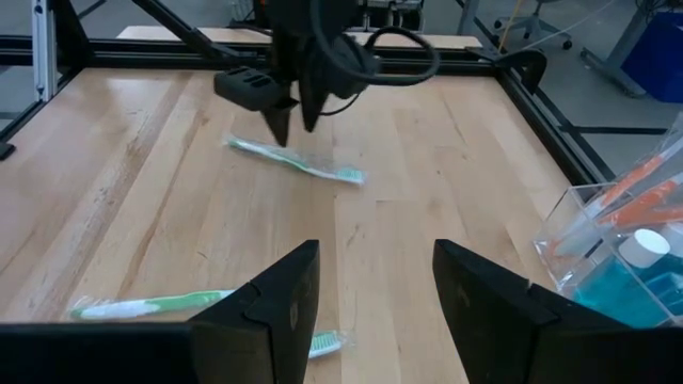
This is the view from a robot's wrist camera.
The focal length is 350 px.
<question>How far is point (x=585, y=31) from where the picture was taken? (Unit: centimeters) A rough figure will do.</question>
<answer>About 293 centimeters.</answer>
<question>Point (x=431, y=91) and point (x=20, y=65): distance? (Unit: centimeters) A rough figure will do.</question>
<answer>Estimated: 69 centimeters.</answer>
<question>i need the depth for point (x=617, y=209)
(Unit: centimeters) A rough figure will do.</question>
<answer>29 centimeters or so.</answer>
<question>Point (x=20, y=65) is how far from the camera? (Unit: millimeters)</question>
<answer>Close to 574 millimeters.</answer>
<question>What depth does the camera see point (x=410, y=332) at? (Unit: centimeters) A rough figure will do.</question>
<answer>29 centimeters, roughly.</answer>
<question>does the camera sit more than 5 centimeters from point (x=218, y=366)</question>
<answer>nope</answer>
